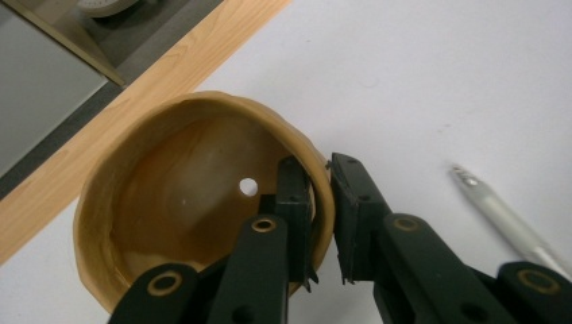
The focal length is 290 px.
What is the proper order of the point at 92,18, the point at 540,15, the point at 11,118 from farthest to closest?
the point at 92,18
the point at 11,118
the point at 540,15

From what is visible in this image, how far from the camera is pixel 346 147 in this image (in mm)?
195

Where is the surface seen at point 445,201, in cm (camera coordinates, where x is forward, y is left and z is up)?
(16.5, -9.0, -2.2)

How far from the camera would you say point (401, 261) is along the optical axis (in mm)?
61

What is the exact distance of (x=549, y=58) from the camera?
17.7cm

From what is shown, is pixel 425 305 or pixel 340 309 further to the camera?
pixel 340 309

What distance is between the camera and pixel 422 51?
0.204 meters

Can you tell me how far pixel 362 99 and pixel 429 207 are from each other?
3.33 inches

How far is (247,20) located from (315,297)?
0.266 m

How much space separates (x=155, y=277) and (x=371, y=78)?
0.627 feet

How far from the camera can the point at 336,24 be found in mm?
236

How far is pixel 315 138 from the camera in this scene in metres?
0.205

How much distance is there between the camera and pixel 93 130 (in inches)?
12.13

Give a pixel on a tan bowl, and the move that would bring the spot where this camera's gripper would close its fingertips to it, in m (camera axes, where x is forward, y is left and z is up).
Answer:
(167, 223), offset (0.051, 0.076, -0.027)

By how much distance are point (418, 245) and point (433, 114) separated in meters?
0.146

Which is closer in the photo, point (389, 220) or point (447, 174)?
point (389, 220)

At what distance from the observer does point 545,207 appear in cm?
15.1

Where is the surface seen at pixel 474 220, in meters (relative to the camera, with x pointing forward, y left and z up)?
(0.158, -0.102, -0.032)
